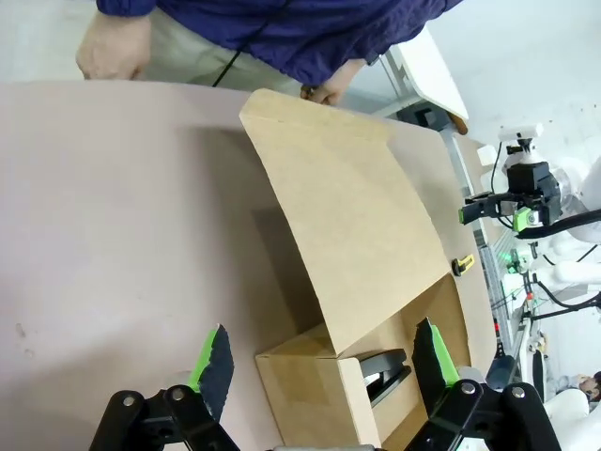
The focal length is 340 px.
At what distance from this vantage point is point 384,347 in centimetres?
39.2

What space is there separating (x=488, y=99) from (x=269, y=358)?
3113mm

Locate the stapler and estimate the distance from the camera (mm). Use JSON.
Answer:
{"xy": [385, 368], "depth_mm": 334}

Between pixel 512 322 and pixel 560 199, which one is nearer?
pixel 560 199

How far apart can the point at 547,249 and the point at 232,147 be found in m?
2.40

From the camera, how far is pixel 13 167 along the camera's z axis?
162 mm

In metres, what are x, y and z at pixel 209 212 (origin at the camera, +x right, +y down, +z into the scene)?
(-0.074, -0.014, 0.269)

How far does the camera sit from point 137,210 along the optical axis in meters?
0.22

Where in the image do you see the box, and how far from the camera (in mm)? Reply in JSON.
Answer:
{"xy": [309, 395], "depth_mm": 228}

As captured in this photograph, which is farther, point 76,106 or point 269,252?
point 269,252

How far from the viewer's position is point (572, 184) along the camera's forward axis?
427 mm

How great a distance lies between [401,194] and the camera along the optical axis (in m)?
0.35

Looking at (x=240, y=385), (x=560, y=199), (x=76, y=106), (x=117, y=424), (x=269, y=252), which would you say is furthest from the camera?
(x=560, y=199)

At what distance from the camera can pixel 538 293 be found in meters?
1.80

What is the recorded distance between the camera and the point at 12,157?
0.16 metres

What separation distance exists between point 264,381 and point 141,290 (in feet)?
0.41

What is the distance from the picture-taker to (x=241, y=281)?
10.83 inches

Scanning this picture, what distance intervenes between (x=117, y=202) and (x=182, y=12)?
226mm

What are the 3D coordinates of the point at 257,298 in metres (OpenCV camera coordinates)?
(-0.036, 0.057, 0.282)
